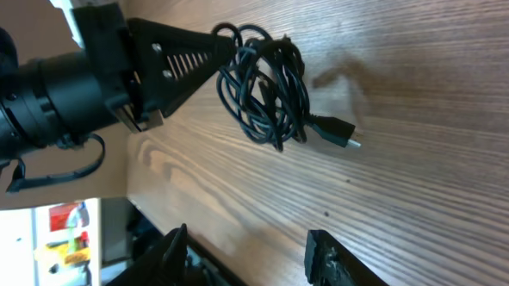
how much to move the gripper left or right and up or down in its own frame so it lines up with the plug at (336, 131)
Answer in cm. Shift 7.5 centimeters to the right and 2.5 centimeters down.
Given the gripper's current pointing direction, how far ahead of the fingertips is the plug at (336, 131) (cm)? 15.6 centimeters in the pointing direction.
